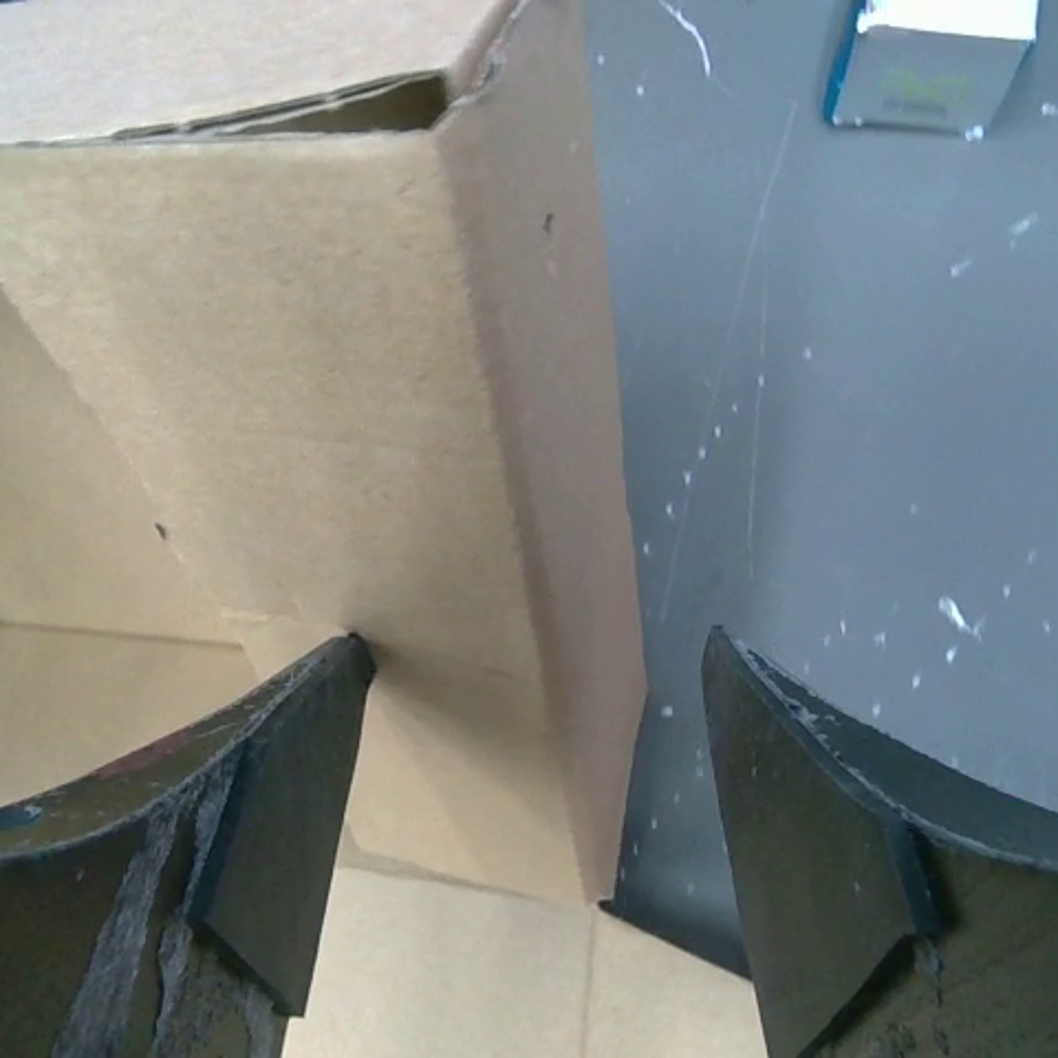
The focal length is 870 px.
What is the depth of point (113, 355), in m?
0.114
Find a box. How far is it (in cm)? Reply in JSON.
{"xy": [924, 65], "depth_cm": 24.7}
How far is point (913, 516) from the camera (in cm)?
24.0
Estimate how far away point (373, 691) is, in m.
0.160
